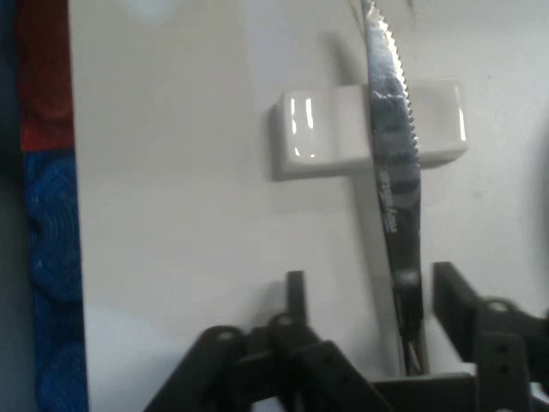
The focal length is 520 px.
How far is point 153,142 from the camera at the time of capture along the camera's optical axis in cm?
21.5

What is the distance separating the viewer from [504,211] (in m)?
0.216

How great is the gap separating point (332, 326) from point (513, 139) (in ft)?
0.355

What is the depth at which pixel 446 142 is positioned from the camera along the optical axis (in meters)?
0.204

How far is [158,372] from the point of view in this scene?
20.6 centimetres

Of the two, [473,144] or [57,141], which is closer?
[473,144]

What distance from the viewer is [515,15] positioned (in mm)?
223

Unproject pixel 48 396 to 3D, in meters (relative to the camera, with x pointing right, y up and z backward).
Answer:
(-0.190, -0.160, -0.439)

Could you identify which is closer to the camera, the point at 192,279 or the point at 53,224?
the point at 192,279

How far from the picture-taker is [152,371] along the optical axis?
20.6 cm

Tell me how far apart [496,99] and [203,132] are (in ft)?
0.404

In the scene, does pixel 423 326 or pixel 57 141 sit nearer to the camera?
pixel 423 326

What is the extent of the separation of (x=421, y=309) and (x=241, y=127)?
103mm

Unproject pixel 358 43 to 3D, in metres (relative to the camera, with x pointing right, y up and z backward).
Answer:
(0.035, 0.069, -0.220)

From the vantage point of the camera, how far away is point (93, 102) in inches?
8.50

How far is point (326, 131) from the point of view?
20.3 centimetres

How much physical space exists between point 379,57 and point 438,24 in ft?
0.124

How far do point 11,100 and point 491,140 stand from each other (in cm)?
40.3

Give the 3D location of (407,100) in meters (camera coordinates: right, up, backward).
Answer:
(0.052, 0.041, -0.203)

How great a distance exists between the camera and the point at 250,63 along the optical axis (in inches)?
8.61

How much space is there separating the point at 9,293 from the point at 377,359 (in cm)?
34.1
